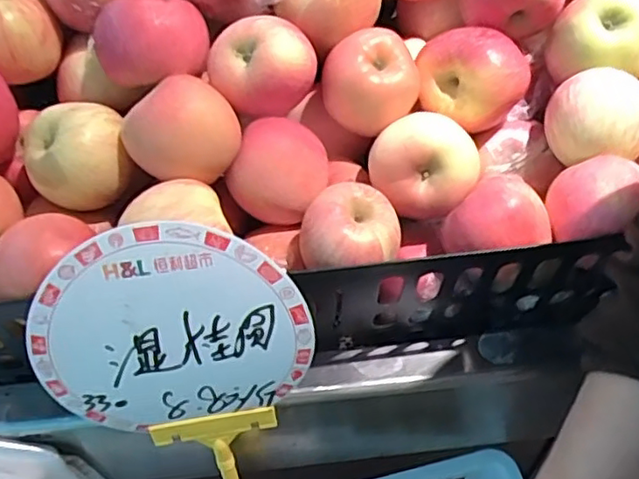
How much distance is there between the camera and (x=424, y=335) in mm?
475

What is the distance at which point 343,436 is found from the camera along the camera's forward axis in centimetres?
55.5

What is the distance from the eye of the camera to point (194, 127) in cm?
40.1

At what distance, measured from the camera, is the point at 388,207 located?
16.06 inches

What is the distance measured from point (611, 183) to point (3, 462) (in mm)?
456

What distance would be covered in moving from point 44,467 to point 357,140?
33.7cm

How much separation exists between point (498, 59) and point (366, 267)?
0.575ft

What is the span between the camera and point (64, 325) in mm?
365

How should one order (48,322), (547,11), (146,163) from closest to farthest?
1. (48,322)
2. (146,163)
3. (547,11)

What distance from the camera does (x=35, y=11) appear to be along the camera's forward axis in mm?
447

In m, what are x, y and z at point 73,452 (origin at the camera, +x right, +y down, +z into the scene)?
(-0.182, 0.158, 0.461)

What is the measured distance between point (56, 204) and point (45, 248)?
0.073 m

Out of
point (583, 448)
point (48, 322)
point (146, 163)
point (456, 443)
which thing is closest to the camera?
point (583, 448)

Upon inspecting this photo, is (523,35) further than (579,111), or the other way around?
(523,35)

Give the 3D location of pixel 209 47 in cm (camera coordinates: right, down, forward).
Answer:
(-7.9, -13.8, 44.6)

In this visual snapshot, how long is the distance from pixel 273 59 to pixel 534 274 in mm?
228

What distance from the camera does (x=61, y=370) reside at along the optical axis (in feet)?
1.249

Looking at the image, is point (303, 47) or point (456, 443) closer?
point (303, 47)

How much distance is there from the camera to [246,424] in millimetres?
434

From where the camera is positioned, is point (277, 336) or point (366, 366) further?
point (366, 366)

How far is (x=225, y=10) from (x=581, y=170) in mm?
284

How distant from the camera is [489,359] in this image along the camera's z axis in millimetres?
462

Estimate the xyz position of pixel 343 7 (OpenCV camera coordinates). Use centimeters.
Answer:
(1.8, -16.8, 44.8)
